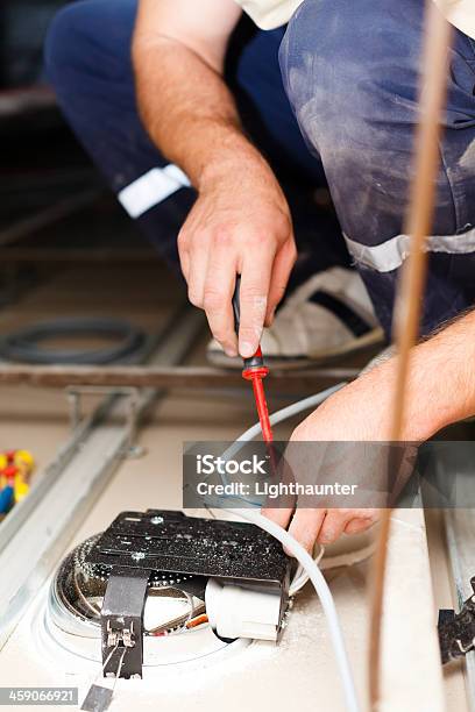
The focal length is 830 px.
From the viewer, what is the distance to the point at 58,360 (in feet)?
5.49

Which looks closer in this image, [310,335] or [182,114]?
[182,114]

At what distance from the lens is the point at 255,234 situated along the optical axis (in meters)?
0.89

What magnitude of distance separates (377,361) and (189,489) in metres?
0.27

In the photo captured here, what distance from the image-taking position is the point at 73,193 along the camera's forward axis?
4.21 m

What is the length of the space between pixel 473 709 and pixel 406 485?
0.24m

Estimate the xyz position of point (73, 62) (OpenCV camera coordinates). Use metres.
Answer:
(-0.30, -0.55, 1.55)

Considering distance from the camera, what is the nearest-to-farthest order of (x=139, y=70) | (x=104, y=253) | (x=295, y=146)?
(x=139, y=70) → (x=295, y=146) → (x=104, y=253)

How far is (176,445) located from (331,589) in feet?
1.60

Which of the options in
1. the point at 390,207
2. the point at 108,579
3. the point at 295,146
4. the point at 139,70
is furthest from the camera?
the point at 295,146

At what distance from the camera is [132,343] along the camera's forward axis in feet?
5.79

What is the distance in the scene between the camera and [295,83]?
1.00 metres

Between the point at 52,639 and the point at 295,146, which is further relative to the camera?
the point at 295,146

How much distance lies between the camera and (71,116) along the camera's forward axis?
1.60 meters

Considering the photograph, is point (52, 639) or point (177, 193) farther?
point (177, 193)

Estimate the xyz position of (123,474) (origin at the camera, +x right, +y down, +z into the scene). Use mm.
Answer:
(-170, 177, 1251)

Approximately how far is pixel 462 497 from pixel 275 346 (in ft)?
1.46

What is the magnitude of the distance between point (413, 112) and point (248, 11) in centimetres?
29

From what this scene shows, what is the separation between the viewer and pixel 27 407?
1.55 meters

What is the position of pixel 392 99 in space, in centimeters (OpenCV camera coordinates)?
(18, -29, 95)

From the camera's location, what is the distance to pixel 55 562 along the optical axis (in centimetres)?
101

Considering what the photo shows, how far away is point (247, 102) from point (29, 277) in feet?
4.17

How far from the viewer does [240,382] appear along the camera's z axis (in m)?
1.37
